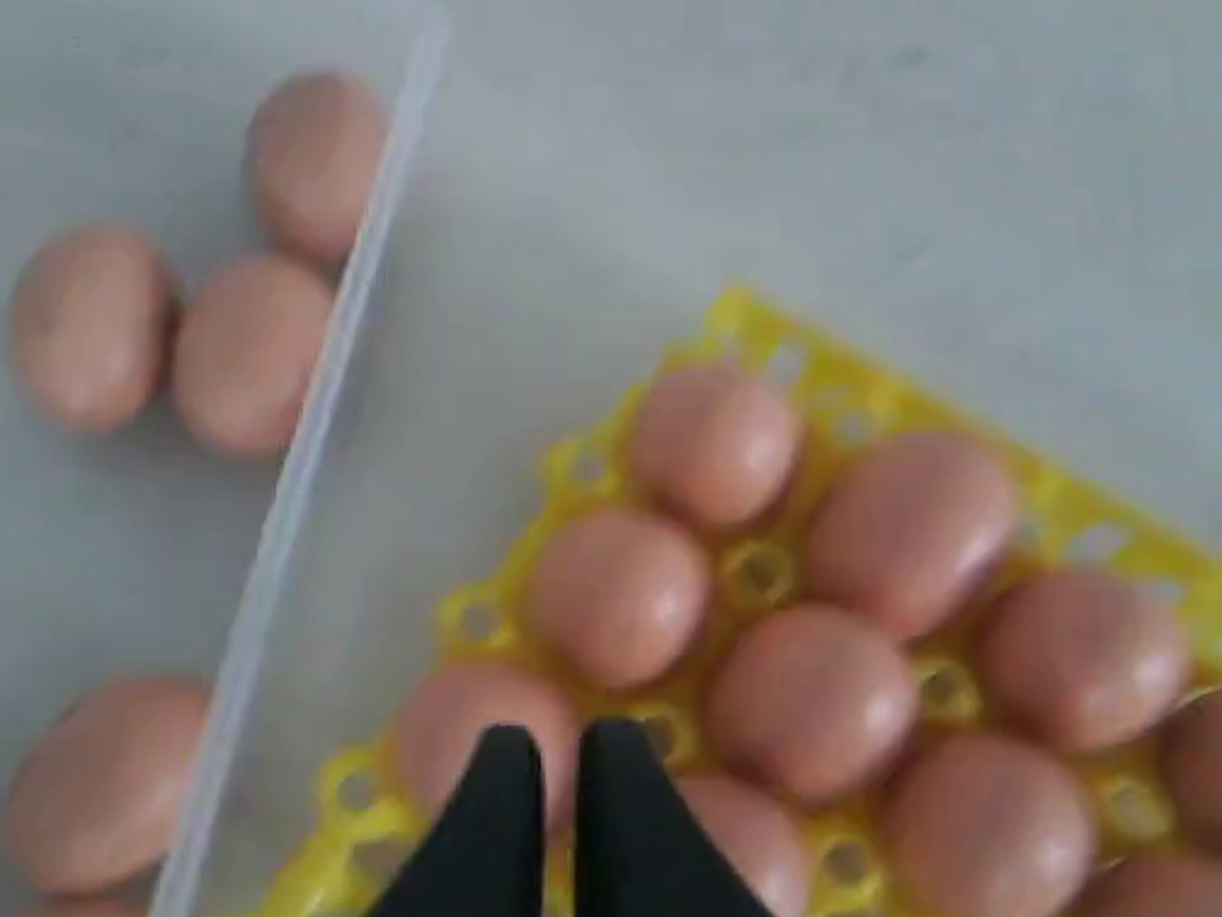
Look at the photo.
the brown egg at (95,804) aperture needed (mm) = 38
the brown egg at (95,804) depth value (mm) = 263
